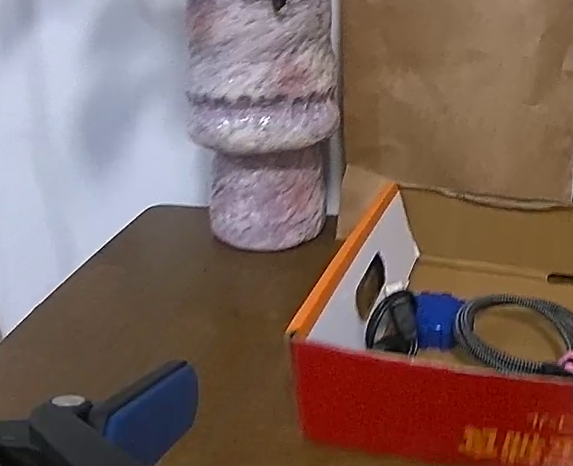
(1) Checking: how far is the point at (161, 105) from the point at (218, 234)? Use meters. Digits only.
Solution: 0.178
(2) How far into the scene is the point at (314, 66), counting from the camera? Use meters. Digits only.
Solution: 0.474
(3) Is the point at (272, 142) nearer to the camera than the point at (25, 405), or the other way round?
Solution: point at (25, 405)
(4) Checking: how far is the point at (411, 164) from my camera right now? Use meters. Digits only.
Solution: 0.513
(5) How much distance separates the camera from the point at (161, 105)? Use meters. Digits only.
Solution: 0.637
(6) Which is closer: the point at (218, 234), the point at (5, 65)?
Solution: point at (218, 234)
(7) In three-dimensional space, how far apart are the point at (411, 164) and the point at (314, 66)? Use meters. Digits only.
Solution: 0.122
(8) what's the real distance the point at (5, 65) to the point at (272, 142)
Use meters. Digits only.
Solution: 0.426
